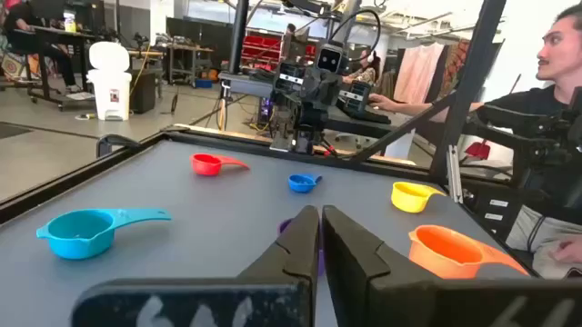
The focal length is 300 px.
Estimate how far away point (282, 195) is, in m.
0.545
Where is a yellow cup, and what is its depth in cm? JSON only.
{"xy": [411, 194], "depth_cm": 54.7}
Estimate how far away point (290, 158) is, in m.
0.738
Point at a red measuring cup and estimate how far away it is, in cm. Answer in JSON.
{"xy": [206, 163], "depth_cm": 56.3}
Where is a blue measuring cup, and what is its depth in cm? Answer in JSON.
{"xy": [79, 232], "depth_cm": 33.8}
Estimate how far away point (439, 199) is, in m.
0.646
